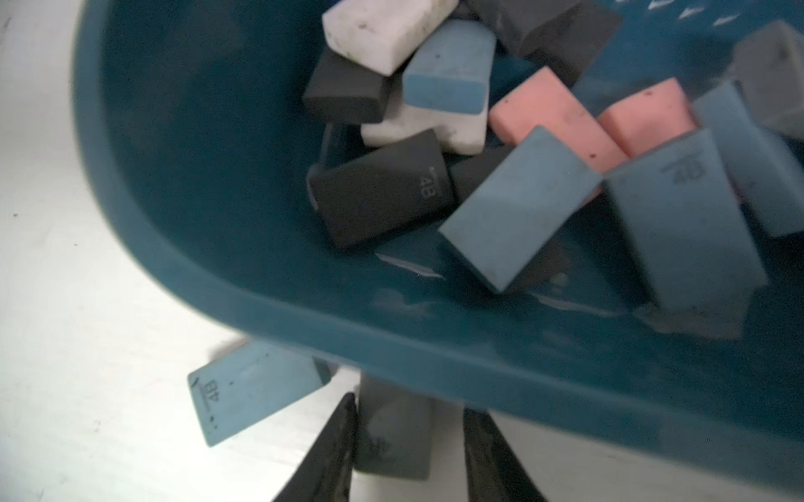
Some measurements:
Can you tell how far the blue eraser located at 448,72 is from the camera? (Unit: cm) Maybe 8.1 cm.
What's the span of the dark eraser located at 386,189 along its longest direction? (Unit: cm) It's about 4.3 cm long.
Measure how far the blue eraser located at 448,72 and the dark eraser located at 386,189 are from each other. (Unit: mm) Around 36 mm, point to point.
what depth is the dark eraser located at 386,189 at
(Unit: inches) It's about 3.6 in away.
